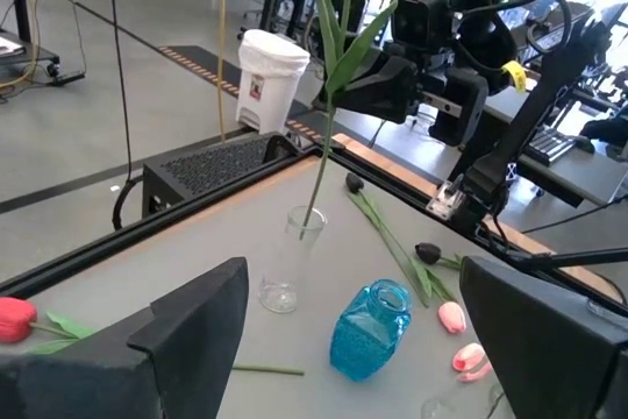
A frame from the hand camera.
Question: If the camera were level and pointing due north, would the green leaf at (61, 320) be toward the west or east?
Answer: west

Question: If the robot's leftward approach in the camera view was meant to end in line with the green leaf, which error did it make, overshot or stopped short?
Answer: stopped short

